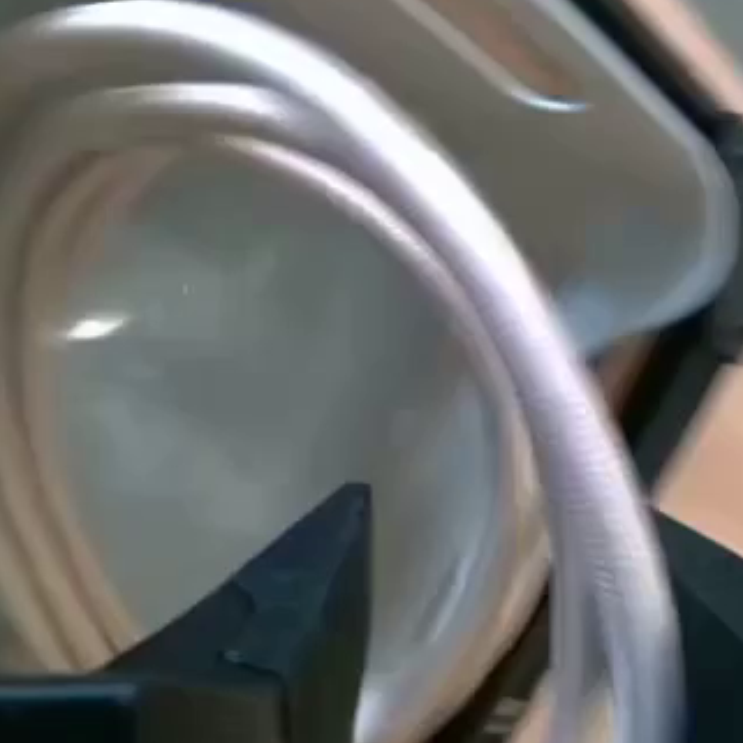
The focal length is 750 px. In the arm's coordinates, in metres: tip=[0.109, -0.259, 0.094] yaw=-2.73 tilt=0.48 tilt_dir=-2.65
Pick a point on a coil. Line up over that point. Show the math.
Coil: at (598, 521)
Spot straight below the gripper: (275, 345)
Offset right in the image ≈ -0.006 m (measured in the arm's xy plane; from this camera angle, the point appears right of the landing spot)
Offset up in the image ≈ 0.014 m (measured in the arm's xy plane; from this camera angle, the point appears below the landing spot)
Image right, in the arm's axes = (cos(yaw), sin(yaw)) = (cos(-2.73), sin(-2.73)) = (-0.916, -0.400)
Image up, in the arm's axes = (-sin(yaw), cos(yaw)) = (0.400, -0.916)
Move = offset right * image right + offset up * image up = -0.006 * (-0.916, -0.400) + 0.014 * (0.400, -0.916) = (0.011, -0.010) m
New position = tip + move = (0.109, -0.259) + (0.011, -0.010) = (0.120, -0.269) m
Length of the move = sqrt(0.011^2 + (-0.010)^2) = 0.015 m
Lined up before the move (within 0.02 m)? 0.015 < 0.02, so yes
